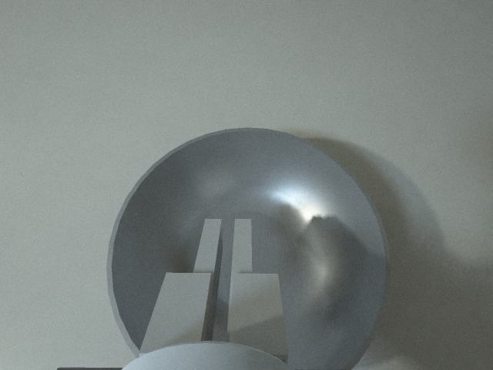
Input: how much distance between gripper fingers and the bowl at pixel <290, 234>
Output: 7.2 cm
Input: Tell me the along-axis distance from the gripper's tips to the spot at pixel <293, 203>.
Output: 6.0 cm
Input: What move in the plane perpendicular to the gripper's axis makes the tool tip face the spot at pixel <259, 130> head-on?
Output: right by 1.9 cm, up by 3.9 cm
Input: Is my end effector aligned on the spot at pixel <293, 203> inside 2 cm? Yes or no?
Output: no
